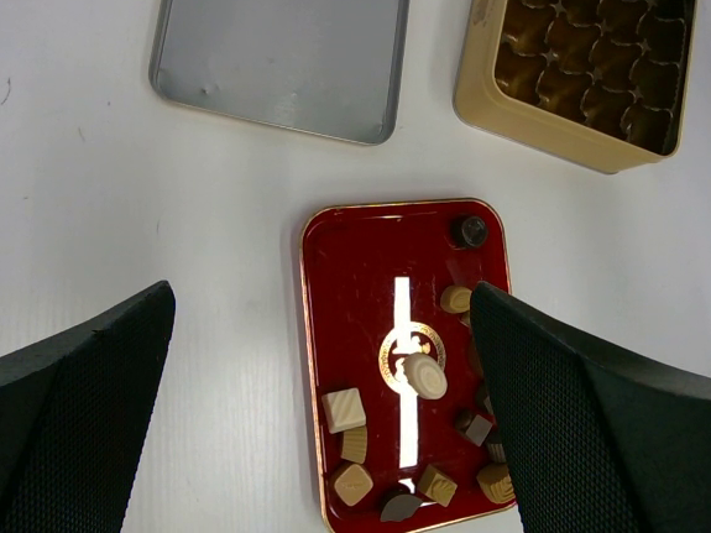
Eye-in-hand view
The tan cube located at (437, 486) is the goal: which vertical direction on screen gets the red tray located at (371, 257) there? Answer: down
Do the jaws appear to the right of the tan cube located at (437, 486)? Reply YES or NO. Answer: NO
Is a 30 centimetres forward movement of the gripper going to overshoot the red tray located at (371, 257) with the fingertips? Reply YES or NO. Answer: YES
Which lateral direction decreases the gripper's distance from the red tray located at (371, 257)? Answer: right
